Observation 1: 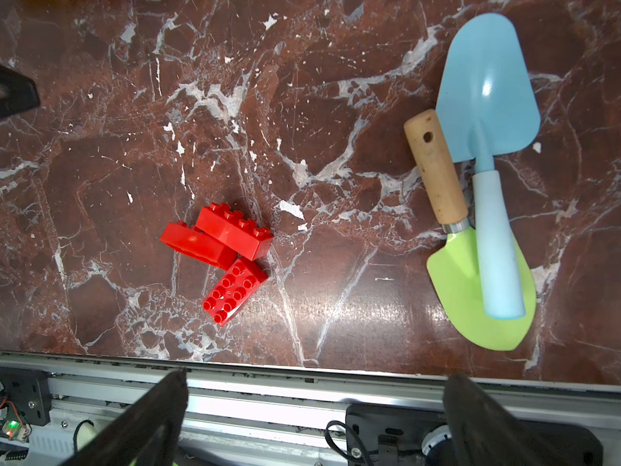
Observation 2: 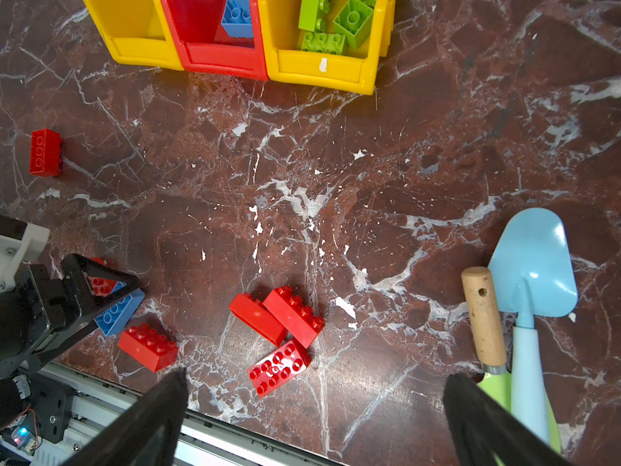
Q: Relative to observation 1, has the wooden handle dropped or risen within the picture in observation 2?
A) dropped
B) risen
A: A
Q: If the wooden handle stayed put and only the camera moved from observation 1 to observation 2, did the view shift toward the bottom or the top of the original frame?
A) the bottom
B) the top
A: B
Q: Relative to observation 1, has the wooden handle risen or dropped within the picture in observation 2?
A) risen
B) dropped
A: B
